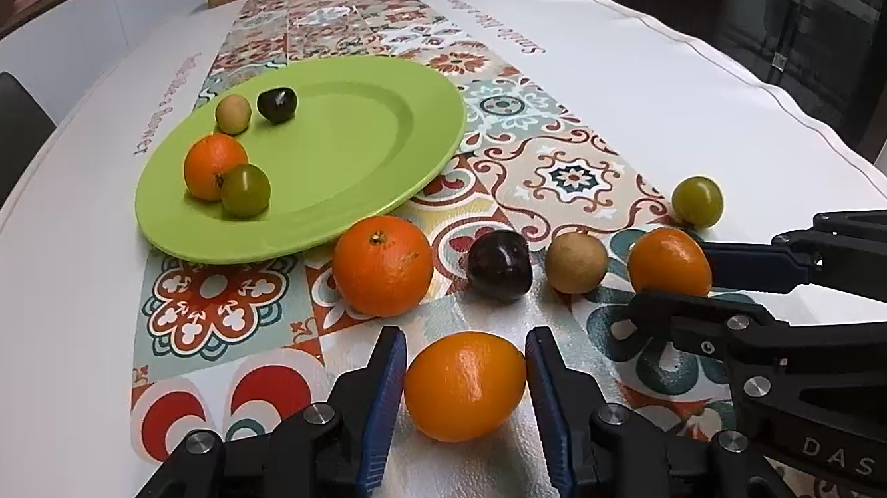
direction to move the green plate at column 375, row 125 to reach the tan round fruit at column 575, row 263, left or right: right
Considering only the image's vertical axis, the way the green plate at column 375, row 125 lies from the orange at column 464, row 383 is up.
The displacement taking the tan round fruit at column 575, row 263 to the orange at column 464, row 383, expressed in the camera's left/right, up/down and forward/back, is 43 millimeters left, 29 millimeters down and 49 millimeters back.
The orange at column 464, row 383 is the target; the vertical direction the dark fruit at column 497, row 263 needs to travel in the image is down.
